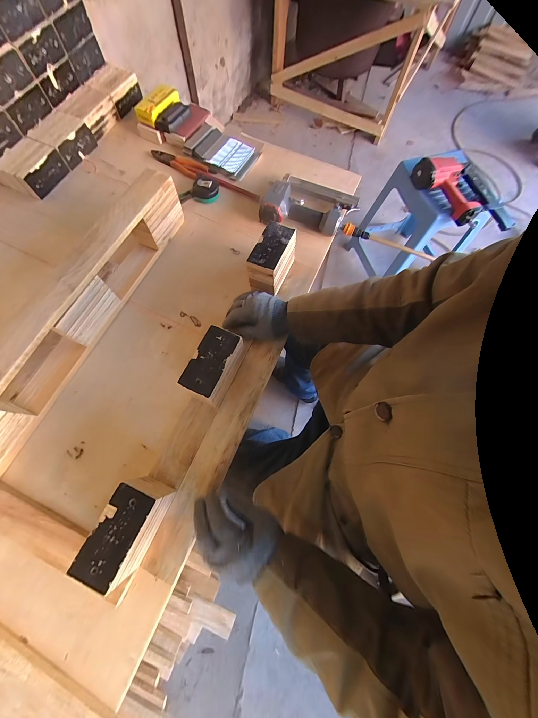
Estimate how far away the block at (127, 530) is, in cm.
38.6
